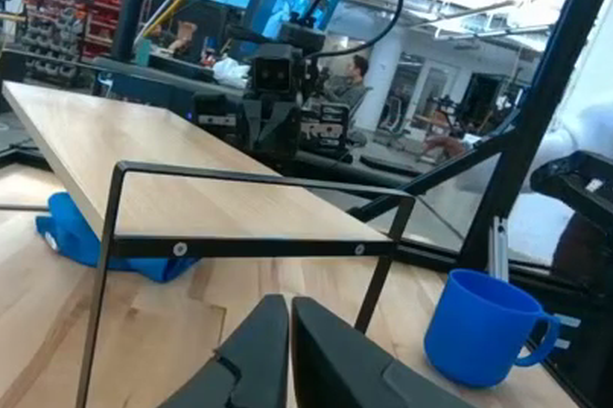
Along the approach vector, what's the offset from the TCP to the blue mug?
326 mm
Say whether the arm needs to shift left or right to align with the blue mug.
right
